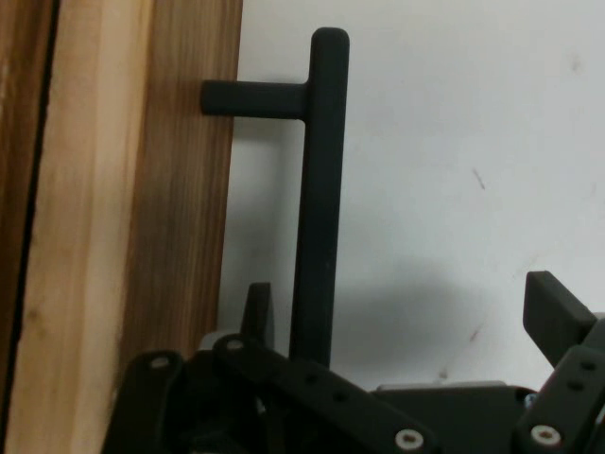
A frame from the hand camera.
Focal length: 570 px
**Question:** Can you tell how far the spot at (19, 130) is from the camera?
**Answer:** 15.4 cm

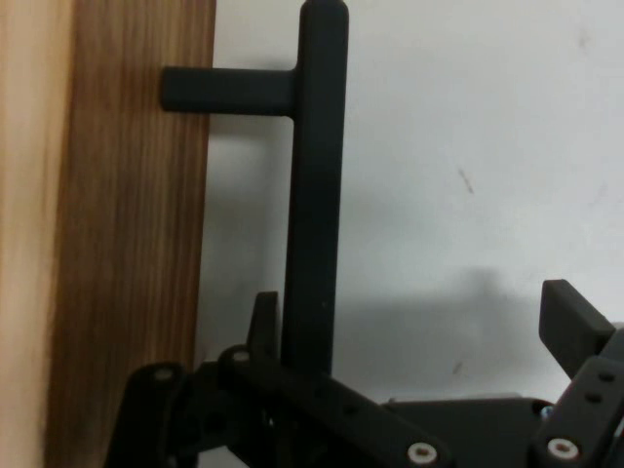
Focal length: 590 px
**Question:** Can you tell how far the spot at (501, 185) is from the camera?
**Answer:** 22.2 cm

